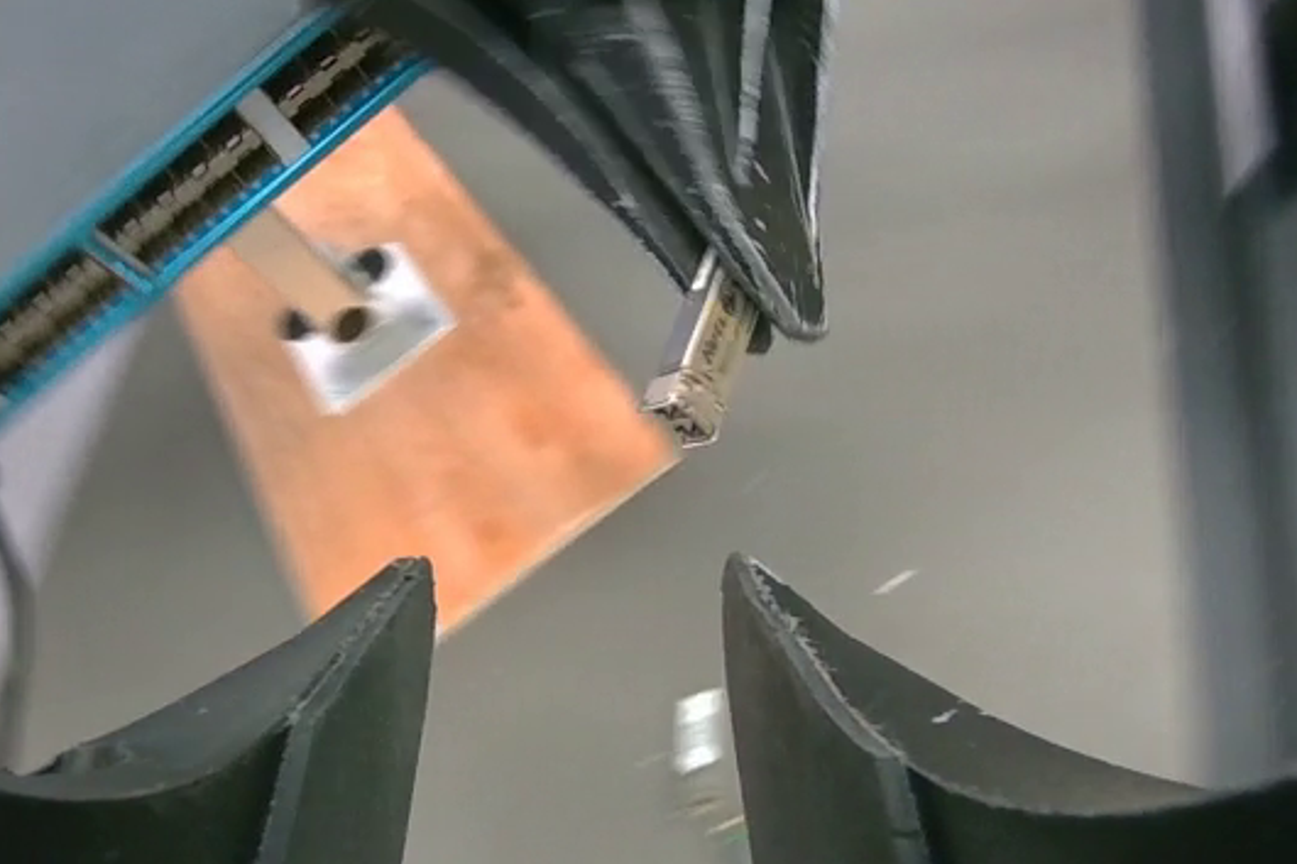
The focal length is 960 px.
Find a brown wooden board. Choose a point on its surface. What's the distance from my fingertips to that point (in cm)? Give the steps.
Where the fingertips would meet: at (574, 582), depth ≈ 14.9 cm
Brown wooden board: at (502, 444), depth ≈ 56.1 cm
Forward = object depth - fingertip depth = 56.1 - 14.9 = 41.2 cm
Right of the fingertips ≈ -3.9 cm
Down from the fingertips ≈ -2.8 cm
Straight-line distance = √(forward² + right² + down²) = √(41.2² + (-3.9)² + (-2.8)²) = 41.5 cm
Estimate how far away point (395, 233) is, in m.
0.671
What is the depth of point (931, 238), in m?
0.536
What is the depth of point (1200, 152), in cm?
50.3
